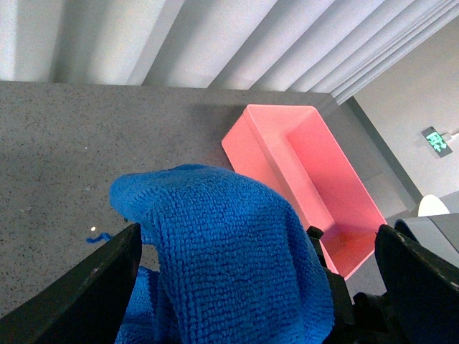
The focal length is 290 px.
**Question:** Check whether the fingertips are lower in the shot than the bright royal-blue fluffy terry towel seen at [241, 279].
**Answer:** No

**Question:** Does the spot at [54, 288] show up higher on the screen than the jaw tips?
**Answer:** No

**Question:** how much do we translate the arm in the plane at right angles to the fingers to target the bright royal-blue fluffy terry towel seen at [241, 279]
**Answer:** Left: 0.005 metres, down: 0.014 metres

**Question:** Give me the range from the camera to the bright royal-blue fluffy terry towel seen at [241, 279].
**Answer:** 0.103 metres

